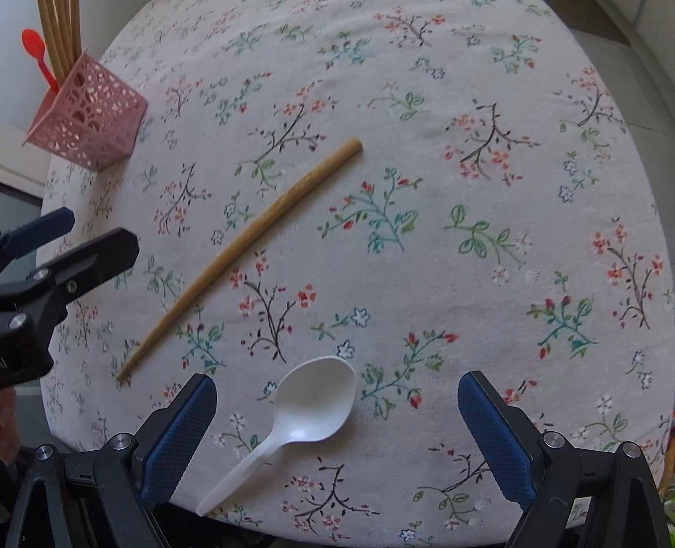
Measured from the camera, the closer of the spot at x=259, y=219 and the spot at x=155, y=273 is the spot at x=259, y=219.
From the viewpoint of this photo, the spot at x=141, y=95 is 23.6 centimetres away.
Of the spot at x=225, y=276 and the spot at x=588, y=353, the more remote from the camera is the spot at x=225, y=276.
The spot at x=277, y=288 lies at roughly 16.3 centimetres from the camera.
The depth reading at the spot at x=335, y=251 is 15.7 centimetres.
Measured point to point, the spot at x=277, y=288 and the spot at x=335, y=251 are 3.6 centimetres apart.
